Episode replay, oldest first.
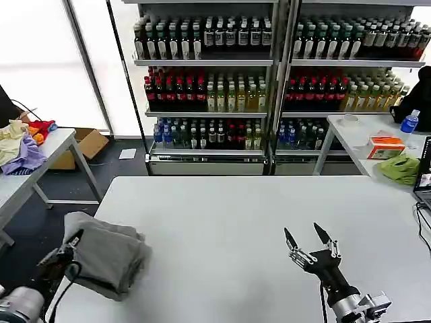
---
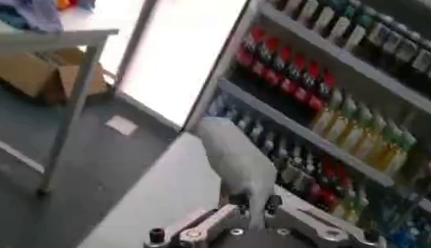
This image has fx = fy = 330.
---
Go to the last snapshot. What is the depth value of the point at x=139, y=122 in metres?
2.16
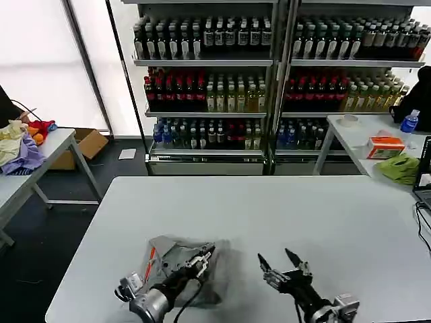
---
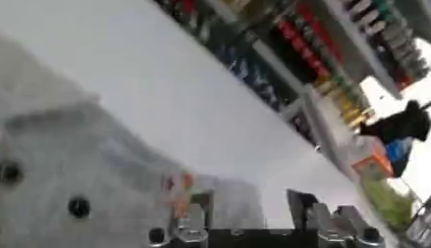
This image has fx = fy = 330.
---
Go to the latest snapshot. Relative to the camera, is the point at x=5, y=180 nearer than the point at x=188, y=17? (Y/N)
Y.
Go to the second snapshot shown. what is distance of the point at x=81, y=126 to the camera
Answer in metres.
1.84
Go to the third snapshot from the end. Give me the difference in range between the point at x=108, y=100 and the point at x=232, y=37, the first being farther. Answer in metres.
0.94
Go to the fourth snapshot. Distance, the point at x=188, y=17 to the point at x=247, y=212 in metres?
1.12
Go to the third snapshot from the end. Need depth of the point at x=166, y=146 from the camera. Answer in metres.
2.07
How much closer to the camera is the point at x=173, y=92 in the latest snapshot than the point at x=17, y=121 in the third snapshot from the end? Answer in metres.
1.23
